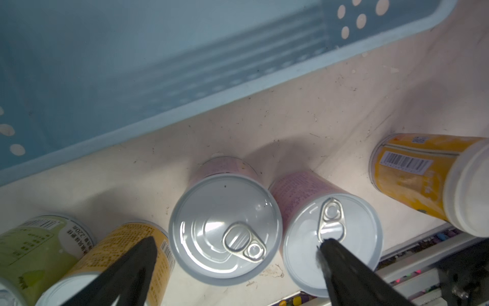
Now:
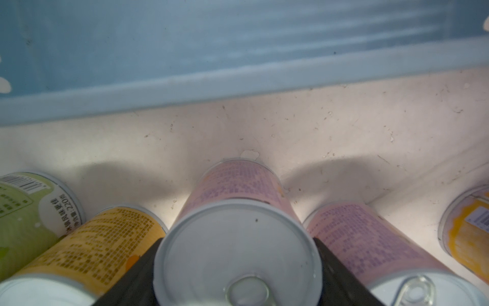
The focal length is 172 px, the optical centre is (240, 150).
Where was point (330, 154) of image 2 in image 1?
[276, 141]
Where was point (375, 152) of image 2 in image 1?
[307, 131]
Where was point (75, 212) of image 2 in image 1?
[87, 238]
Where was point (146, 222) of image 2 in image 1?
[148, 229]
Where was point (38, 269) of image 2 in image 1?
[73, 273]
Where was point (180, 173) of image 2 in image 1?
[167, 183]
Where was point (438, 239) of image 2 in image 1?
[371, 183]
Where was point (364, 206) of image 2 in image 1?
[309, 172]
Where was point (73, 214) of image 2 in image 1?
[86, 240]
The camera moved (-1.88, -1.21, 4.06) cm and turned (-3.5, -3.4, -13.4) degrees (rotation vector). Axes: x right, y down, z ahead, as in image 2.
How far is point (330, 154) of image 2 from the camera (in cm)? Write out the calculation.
Match in image 1: (276, 141)
Lens distortion: small
Without the rotation = (276, 141) rotated by (3.5, 3.4, 13.4) degrees = (289, 140)
Parallax in x = 289 − 330 = -41 px
Pixels from centre = 289 − 240 = 49 px
Depth = (focal length × move right − pixels from centre × move ahead) ÷ parallax = (172 × (-1.88) − 49 × 4.06) ÷ (-41) = (-323.36 − 198.94) ÷ (-41) = -522.3 ÷ (-41) = 12.7 cm
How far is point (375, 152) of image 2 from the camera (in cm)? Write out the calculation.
Match in image 1: (307, 131)
Lens distortion: small
Without the rotation = (307, 131) rotated by (3.5, 3.4, 13.4) degrees = (323, 138)
Parallax in x = 323 − 375 = -52 px
Pixels from centre = 323 − 240 = 83 px
Depth = (focal length × move right − pixels from centre × move ahead) ÷ parallax = (172 × (-1.88) − 83 × 4.06) ÷ (-52) = (-323.36 − 336.98) ÷ (-52) = -660.34 ÷ (-52) = 12.7 cm
